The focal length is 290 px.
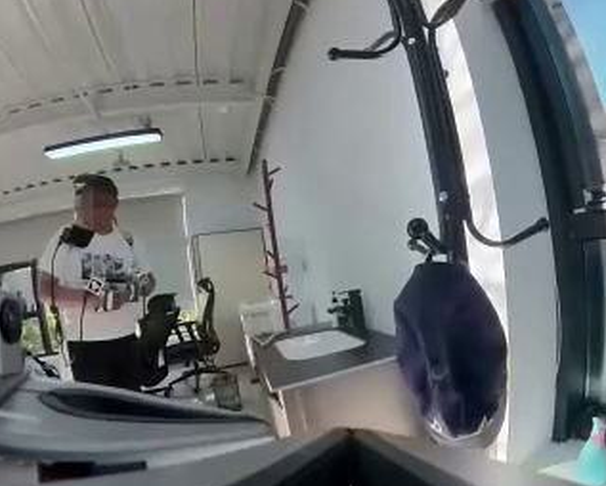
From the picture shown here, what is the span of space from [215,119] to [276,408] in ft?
10.865

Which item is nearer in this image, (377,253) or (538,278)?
(538,278)

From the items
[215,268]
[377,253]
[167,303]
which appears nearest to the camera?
[377,253]

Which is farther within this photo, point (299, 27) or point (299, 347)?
point (299, 27)

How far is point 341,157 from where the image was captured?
4.179 ft

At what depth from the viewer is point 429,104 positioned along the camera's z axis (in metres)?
0.376

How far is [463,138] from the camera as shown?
1.963 ft

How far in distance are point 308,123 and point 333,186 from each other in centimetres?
56.4

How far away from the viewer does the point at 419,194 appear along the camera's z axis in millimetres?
776

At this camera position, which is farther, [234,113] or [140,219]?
[140,219]

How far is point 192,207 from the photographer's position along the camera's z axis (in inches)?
153.10

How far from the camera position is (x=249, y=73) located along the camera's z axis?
2.635 m

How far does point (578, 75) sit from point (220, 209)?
389.0 cm

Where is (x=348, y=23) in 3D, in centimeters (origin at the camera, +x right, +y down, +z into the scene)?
(16.8, -97.9, 115.2)

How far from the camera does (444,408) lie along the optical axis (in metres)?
0.240

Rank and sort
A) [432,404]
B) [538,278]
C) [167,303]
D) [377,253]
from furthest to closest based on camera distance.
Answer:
[167,303] → [377,253] → [538,278] → [432,404]

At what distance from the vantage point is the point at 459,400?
0.238 metres

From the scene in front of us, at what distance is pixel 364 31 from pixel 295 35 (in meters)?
1.114

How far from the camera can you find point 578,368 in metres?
0.523

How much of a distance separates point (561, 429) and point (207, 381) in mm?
3045

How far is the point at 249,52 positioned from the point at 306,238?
177.0 centimetres

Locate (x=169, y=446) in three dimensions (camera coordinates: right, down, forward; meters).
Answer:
(-0.047, 0.065, 0.079)

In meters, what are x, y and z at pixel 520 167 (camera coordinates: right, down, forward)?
(0.502, -0.198, 0.567)
